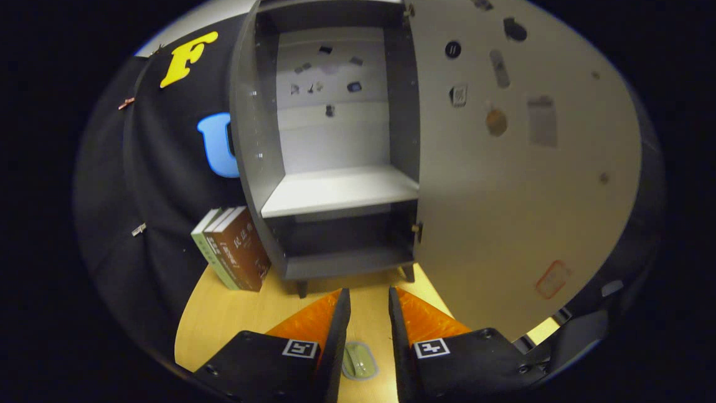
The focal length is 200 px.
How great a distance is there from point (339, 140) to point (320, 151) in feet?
0.243

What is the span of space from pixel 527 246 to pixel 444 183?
0.197m

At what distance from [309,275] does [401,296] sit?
17.95 inches

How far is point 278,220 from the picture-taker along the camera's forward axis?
0.554 m

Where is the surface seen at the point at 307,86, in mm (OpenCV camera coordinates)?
(-165, -415, 535)

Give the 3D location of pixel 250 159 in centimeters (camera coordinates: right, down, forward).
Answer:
(-22.1, -9.9, 37.1)

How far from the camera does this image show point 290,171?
660 mm

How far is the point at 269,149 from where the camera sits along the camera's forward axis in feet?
1.636

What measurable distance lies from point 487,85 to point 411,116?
265 mm

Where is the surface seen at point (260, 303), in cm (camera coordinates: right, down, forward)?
(-30.9, 35.7, 50.8)

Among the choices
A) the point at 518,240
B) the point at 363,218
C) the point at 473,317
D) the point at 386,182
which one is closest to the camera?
the point at 518,240

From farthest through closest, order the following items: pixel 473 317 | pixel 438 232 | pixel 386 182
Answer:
pixel 386 182
pixel 438 232
pixel 473 317

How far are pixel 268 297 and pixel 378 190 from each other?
1.646ft

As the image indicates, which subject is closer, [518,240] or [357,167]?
[518,240]

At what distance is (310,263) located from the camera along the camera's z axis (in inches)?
21.81

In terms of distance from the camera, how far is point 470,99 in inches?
8.49

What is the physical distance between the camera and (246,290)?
0.546m

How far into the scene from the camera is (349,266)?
0.541 metres

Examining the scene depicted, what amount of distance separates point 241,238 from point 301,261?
191 millimetres

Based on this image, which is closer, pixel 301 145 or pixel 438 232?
pixel 438 232

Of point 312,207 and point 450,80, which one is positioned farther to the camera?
point 312,207

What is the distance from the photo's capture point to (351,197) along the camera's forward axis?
1.476 ft

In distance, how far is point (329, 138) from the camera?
626mm
